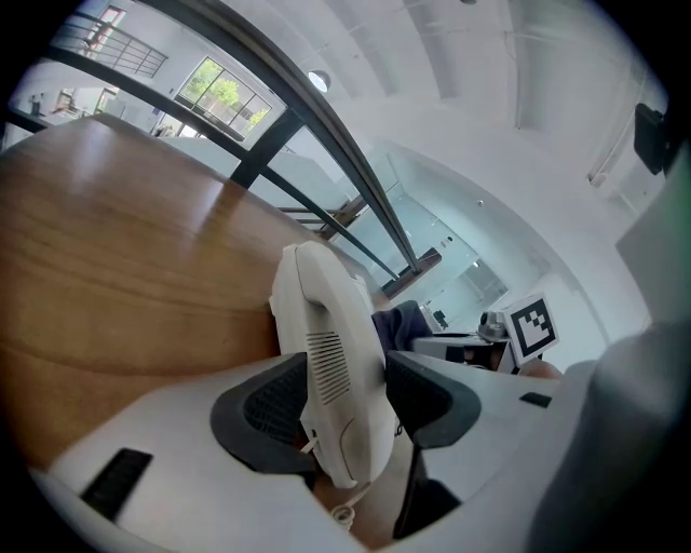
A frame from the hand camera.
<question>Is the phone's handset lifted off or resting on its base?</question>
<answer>The handset appears to be resting on its base.</answer>
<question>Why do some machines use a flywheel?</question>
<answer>A flywheel stores rotational energy, which helps keep a machine's speed steady.</answer>
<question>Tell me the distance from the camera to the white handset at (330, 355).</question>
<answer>Approx. 0.128 m</answer>
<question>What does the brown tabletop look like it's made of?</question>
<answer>It appears to be made of wood, with a visible grain.</answer>
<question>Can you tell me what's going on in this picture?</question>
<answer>A gripper's jaws are positioned around a white corded telephone at the edge of a brown table, in a bright white-walled building with dark railings.</answer>
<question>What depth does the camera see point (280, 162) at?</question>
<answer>Approx. 1.539 m</answer>
